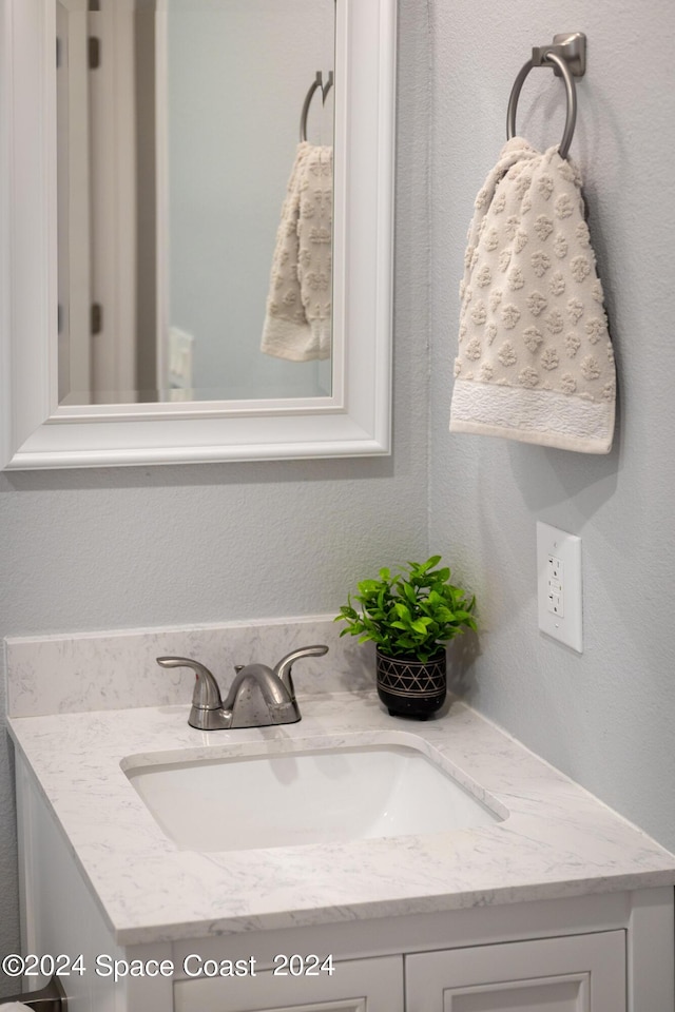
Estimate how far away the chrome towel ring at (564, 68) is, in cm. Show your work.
Opposite edges: (583, 33), (560, 156)
True size ≈ 13.3 cm
Apparent size = √((583 - 560)² + (156 - 33)²) = 125 px
Focal length ≈ 1200 px
Distance from the camera = focal length × true size / apparent size = 1200 × 13.3 / 125 = 127.7 cm
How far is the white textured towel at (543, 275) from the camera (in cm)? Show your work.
Opposite edges: (555, 146), (529, 444)
True size ≈ 31.2 cm
Apparent size = √((555 - 529)² + (444 - 146)²) = 299 px
Distance from the camera = focal length × true size / apparent size = 1200 × 31.2 / 299 = 125.2 cm
